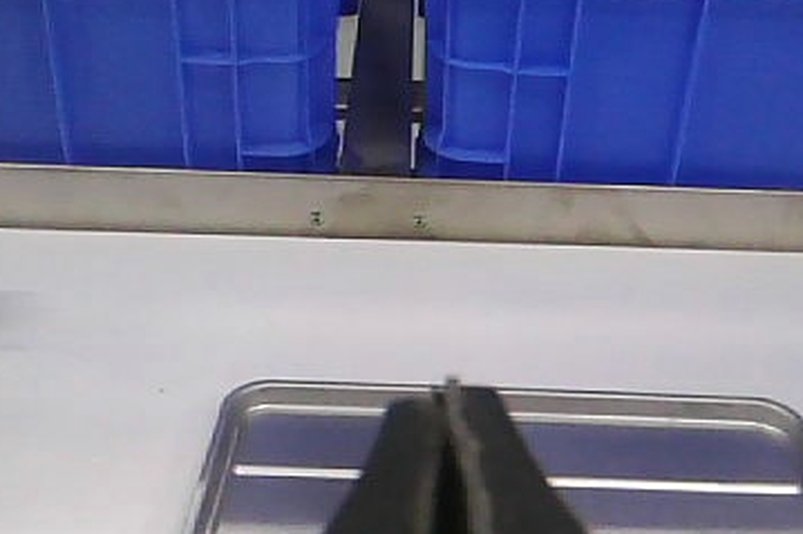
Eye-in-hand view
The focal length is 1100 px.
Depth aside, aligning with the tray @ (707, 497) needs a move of 0.102 m to the right and 0.189 m down.
